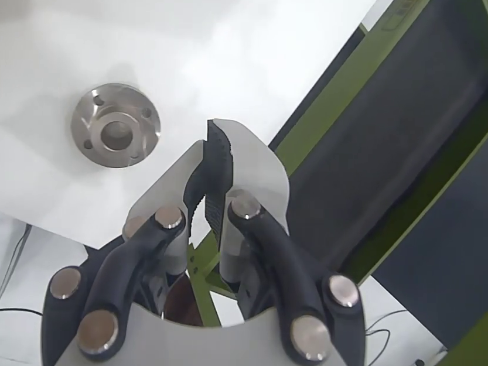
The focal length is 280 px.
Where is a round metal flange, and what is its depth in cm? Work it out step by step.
Position in the image: (115, 126)
Endpoints: (84, 95), (146, 156)
Apparent size = sqrt((146 - 84)^2 + (156 - 95)^2) = 87 px
True size: about 5.4 cm
Distance = focal length * true size / apparent size = 280 * 5.4 / 87 = 17.4 cm
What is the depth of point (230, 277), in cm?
9.4
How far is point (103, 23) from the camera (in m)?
0.17
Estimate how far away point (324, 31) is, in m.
0.20
